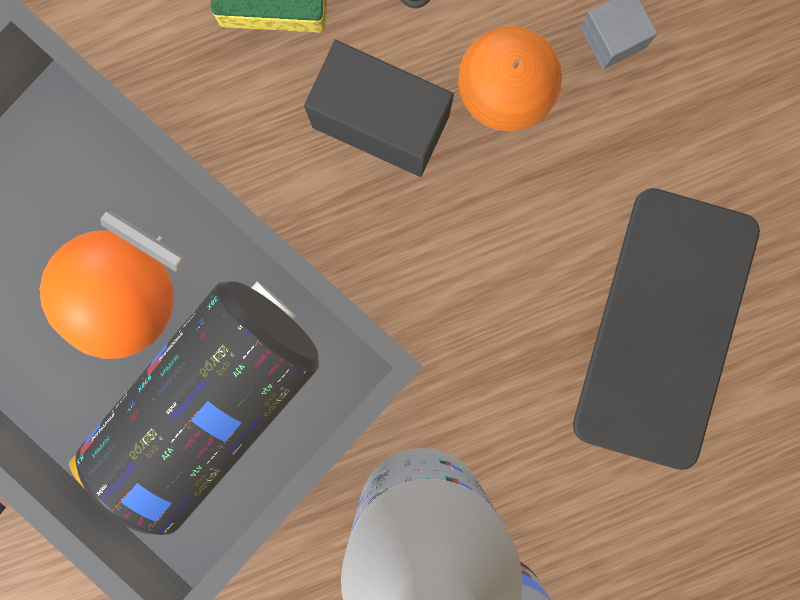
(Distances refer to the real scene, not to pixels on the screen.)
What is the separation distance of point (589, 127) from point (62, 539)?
1.254 ft

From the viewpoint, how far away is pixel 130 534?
611 millimetres

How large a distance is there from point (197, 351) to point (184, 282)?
135mm

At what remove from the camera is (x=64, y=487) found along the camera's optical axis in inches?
23.36

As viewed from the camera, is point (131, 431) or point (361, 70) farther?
point (361, 70)

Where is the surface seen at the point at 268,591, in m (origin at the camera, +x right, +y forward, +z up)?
(-0.078, 0.618, -0.173)

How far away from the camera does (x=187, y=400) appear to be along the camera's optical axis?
0.497 m

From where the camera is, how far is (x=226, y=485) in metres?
0.618

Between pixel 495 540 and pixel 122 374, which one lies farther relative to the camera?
pixel 122 374

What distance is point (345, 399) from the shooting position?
620mm

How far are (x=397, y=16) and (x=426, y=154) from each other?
0.111 metres

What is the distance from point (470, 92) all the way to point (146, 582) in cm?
32.6

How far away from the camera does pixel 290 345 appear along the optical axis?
1.658ft

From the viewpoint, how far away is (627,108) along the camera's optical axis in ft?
2.073

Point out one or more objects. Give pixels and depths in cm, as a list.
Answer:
- block (378,108): 57.1 cm

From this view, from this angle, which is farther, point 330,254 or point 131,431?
point 330,254

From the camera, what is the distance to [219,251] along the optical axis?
625mm

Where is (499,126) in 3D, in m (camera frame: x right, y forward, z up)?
(0.057, 0.598, 0.100)
